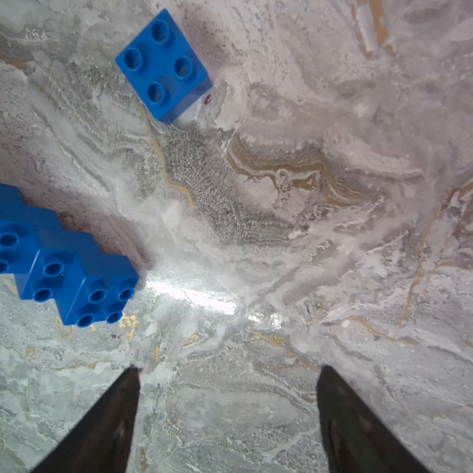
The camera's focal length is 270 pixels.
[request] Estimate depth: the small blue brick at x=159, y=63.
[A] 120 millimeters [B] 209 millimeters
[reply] A
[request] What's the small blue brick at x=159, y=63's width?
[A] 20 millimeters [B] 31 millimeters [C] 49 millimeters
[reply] B
